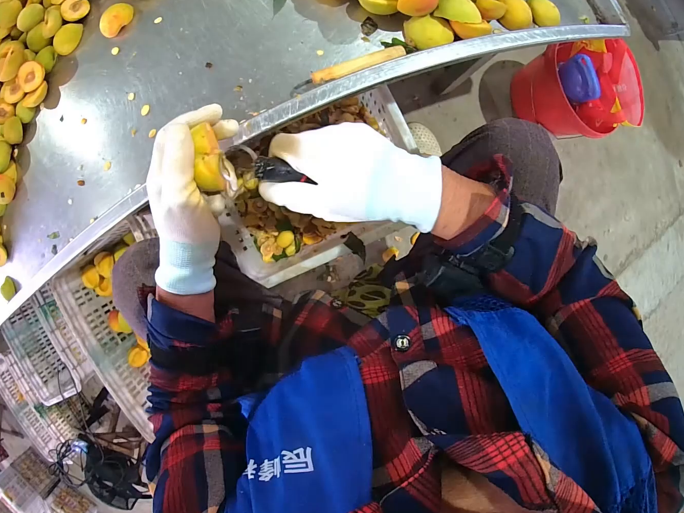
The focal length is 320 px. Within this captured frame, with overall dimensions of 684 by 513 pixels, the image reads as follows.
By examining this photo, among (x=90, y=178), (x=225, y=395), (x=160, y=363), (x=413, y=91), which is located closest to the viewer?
(x=160, y=363)

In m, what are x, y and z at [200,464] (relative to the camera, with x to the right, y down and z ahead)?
(-0.106, 0.161, 0.184)

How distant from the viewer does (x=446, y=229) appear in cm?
23.8

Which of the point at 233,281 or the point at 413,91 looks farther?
the point at 413,91

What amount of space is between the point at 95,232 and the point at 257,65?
305 mm

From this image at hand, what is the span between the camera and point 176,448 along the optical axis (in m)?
0.208

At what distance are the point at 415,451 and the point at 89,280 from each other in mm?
822

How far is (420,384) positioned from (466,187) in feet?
0.507

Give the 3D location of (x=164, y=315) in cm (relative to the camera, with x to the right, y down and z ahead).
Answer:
(-15.7, 5.3, 24.5)

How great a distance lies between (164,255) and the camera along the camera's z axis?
23.7 centimetres

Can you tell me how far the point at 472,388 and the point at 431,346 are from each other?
0.061 meters

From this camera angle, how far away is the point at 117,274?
0.295 metres

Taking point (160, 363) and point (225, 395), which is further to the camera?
point (225, 395)

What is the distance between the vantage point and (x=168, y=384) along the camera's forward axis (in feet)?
0.853

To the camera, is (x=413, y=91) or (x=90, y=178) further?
(x=413, y=91)

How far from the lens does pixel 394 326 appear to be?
0.260 m

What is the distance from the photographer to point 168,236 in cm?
22.4

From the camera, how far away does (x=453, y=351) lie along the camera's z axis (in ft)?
0.742

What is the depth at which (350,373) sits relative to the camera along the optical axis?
229mm

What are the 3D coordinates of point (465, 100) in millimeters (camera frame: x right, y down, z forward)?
(321, -395, 685)

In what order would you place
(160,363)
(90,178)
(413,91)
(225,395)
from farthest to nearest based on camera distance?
(413,91) → (90,178) → (225,395) → (160,363)

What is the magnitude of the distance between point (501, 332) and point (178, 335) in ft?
0.869

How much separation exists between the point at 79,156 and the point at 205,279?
0.348 metres
